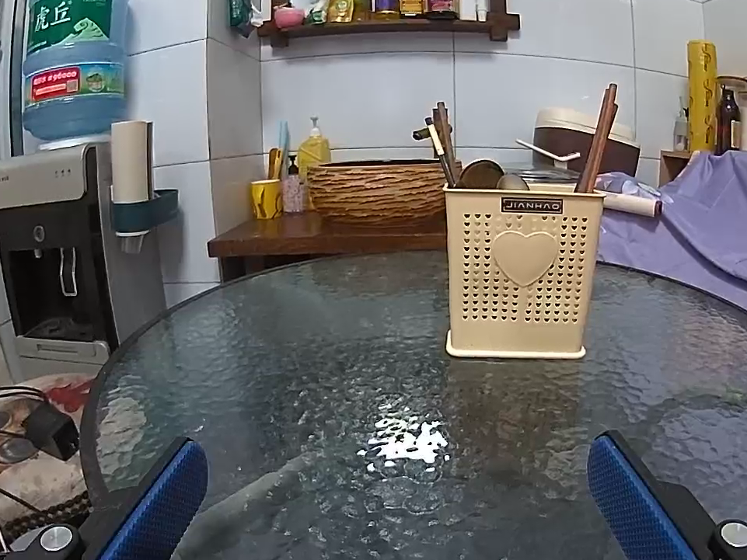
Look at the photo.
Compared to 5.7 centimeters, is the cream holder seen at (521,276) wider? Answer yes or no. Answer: yes
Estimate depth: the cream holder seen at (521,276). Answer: 16.1 inches
